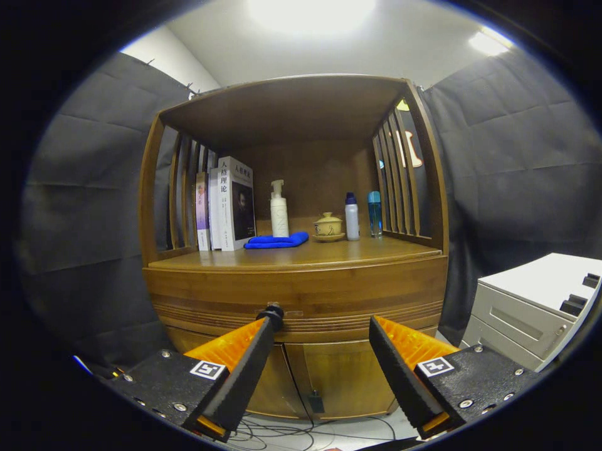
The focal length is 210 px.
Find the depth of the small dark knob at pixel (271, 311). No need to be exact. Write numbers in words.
Twenty-seven centimetres
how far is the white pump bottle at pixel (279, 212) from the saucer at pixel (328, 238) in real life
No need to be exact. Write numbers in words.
Fifteen centimetres
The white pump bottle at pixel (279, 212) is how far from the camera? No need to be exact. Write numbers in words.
Fifty-five centimetres
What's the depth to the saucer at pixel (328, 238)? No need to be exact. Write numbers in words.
Fifty centimetres
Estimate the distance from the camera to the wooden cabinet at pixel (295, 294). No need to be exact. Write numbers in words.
Twenty-eight centimetres
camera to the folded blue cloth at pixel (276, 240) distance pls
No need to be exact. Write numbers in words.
Forty-nine centimetres
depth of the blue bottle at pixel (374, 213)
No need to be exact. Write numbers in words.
Fifty-two centimetres
